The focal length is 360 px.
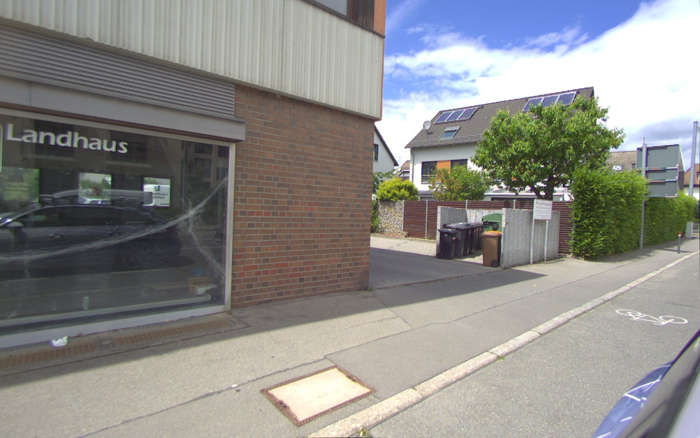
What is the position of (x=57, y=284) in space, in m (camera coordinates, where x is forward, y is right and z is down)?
(5.75, -4.57, 1.07)

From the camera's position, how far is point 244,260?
508cm

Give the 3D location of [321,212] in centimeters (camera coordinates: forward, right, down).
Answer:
(588, -39, -4)

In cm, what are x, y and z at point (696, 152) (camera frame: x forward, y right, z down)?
(2921, 2834, -488)

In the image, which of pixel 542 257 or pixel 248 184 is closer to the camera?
pixel 248 184

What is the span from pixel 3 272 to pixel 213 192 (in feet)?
16.6

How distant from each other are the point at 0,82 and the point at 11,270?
5.17 meters

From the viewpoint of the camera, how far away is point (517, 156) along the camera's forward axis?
14127mm

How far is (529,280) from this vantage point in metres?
8.08

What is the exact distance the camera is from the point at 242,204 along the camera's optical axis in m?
5.05

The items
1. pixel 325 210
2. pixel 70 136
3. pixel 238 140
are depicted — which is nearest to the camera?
pixel 70 136

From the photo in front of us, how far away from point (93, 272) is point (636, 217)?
60.2 feet

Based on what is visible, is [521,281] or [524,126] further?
[524,126]

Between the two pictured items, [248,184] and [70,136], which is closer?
[70,136]

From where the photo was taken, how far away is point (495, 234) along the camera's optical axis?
10.0 m

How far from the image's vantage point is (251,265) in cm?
514

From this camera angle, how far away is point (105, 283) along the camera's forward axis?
590cm

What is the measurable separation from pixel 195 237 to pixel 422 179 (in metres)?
27.2

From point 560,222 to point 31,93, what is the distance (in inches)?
538

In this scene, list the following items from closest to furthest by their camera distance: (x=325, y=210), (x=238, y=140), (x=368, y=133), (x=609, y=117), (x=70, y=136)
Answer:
(x=70, y=136), (x=238, y=140), (x=325, y=210), (x=368, y=133), (x=609, y=117)

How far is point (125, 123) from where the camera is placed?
4095 mm

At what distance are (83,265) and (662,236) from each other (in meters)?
25.7

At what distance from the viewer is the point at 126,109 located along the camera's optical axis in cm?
380
